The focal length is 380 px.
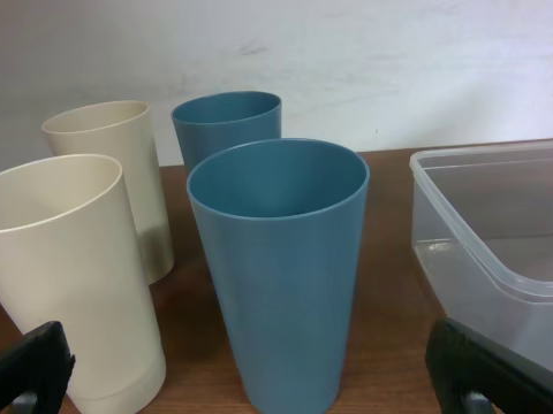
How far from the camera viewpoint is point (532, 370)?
6.9 centimetres

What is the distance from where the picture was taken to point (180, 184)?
569 mm

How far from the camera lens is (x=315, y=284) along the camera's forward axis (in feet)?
0.583

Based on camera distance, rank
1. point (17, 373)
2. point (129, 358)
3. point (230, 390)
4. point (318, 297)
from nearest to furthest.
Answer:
point (17, 373)
point (318, 297)
point (129, 358)
point (230, 390)

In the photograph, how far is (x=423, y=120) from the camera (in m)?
0.604

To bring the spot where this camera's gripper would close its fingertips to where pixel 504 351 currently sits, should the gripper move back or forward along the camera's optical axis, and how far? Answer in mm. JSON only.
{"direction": "back", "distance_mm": 18}

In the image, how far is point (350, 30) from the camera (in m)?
0.536

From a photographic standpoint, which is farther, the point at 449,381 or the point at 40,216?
the point at 40,216

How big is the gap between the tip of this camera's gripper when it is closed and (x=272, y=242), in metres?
0.069

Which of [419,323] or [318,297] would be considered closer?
[318,297]

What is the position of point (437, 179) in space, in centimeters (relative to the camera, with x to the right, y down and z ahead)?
(15.0, -2.5, 36.0)

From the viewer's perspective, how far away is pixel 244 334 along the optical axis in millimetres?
204

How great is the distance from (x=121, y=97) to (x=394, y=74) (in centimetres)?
42.2

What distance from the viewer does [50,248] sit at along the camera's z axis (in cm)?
17.3

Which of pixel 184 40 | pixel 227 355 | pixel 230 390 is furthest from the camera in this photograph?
pixel 184 40

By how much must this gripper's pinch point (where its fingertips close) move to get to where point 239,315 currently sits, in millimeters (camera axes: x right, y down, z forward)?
(-13, 24, 102)

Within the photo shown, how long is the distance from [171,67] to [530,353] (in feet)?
1.775

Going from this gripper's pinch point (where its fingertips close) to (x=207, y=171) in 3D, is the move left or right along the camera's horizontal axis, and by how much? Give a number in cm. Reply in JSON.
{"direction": "left", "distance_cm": 3.2}

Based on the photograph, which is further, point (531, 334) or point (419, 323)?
point (419, 323)

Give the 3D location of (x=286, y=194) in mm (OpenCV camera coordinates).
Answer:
(6, -8, 242)

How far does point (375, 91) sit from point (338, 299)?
0.461 m

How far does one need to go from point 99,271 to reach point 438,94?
1.828 ft

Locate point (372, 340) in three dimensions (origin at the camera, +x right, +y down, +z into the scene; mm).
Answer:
(76, 106, 300)

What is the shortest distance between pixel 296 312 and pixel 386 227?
27.5cm

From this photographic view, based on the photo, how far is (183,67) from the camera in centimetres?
55.7

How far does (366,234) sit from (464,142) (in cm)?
31.6

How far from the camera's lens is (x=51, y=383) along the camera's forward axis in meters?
0.083
